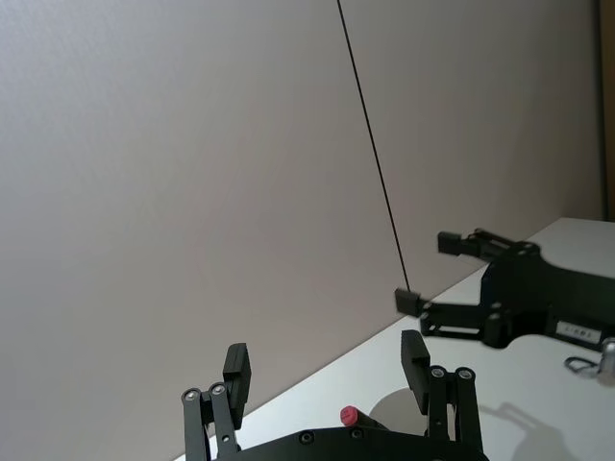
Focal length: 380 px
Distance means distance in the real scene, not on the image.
What's the as-the-crow-flies distance from pixel (529, 420) to pixel (206, 250)?

0.402 meters

Work out how far pixel (139, 248) is from pixel (144, 368).

0.146 meters

If you measured from the camera, how much farther would pixel (268, 399) be than pixel (529, 420)?

0.142 meters

Quick check: how far is pixel (268, 399) from pixel (461, 93)?

0.562 meters

If I'm looking through this camera, how far away is pixel (461, 93)?

0.621 meters

